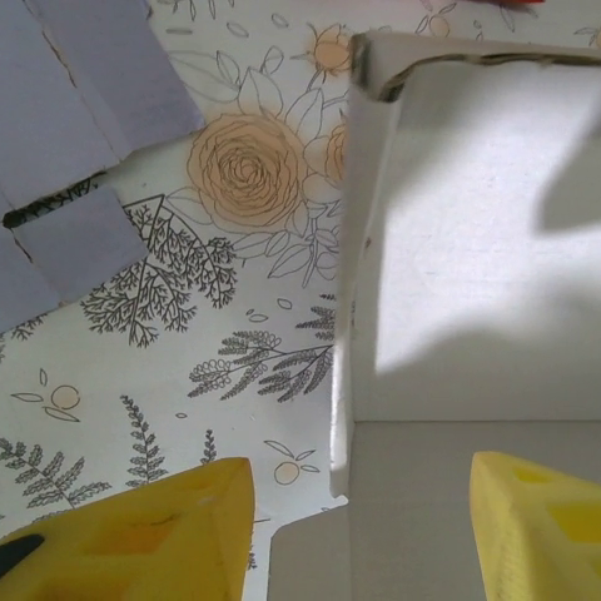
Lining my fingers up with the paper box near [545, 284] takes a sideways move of 2.0 in to the right.
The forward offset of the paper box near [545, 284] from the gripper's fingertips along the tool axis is 2.1 in.
